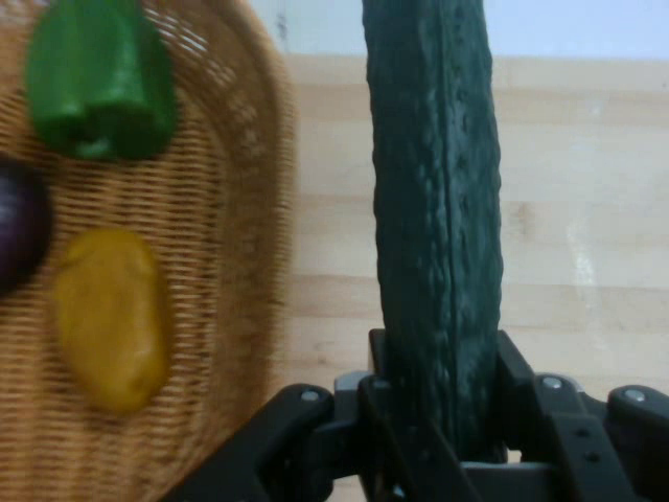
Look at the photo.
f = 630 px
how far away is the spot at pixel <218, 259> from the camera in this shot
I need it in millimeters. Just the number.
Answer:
345
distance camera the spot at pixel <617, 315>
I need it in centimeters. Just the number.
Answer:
34.3
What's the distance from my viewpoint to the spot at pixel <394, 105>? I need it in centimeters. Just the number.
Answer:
14.2
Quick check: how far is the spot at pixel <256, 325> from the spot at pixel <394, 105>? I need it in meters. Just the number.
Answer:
0.175
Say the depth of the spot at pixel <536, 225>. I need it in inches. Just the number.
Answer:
14.0
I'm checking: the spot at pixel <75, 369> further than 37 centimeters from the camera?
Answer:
no
